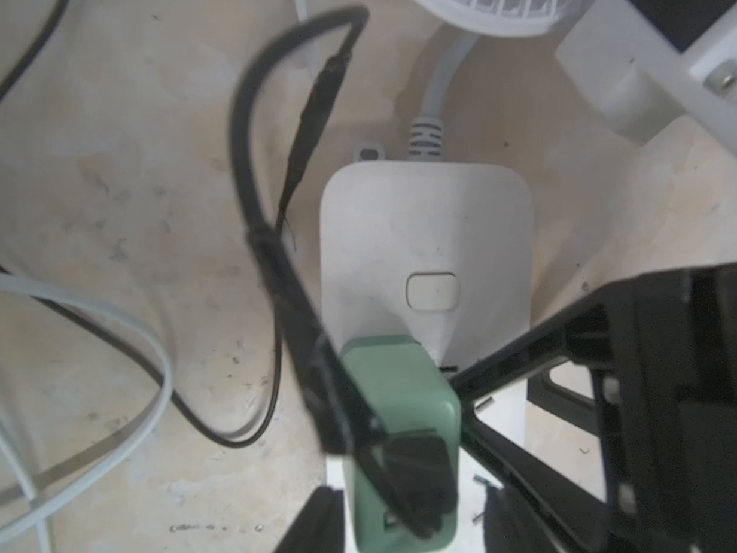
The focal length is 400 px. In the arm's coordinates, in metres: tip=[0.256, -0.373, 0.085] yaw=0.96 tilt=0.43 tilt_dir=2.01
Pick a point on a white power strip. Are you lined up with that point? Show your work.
White power strip: pixel (428, 224)
Where the gripper would land: (394, 481)
Offset right in the image ≈ 0.017 m
Offset up in the image ≈ 0.056 m
Image right, in the arm's axes = (cos(yaw), sin(yaw)) = (cos(0.96), sin(0.96)) = (0.574, 0.819)
Image up, in the arm's axes = (-sin(yaw), cos(yaw)) = (-0.819, 0.574)
Move = offset right × image right + offset up × image up = 0.017 × (0.574, 0.819) + 0.056 × (-0.819, 0.574) = (-0.036, 0.046) m
New position = tip + move = (0.256, -0.373) + (-0.036, 0.046) = (0.220, -0.327) m
Distance to move = √((-0.036)² + 0.046²) = 0.058 m
Lined up (within 0.02 m)? 0.058 ≥ 0.02, so no
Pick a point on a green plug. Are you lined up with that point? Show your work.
Green plug: pixel (400, 418)
Where the gripper would land: (394, 481)
Offset right in the image ≈ 0.000 m
Offset up in the image ≈ 0.017 m
Image right, in the arm's axes = (cos(yaw), sin(yaw)) = (cos(0.96), sin(0.96)) = (0.574, 0.819)
Image up, in the arm's axes = (-sin(yaw), cos(yaw)) = (-0.819, 0.574)
Move = offset right × image right + offset up × image up = 0.000 × (0.574, 0.819) + 0.017 × (-0.819, 0.574) = (-0.014, 0.010) m
New position = tip + move = (0.256, -0.373) + (-0.014, 0.010) = (0.242, -0.363) m
Distance to move = √((-0.014)² + 0.010²) = 0.017 m
Lined up (within 0.02 m)? 0.017 < 0.02, so yes
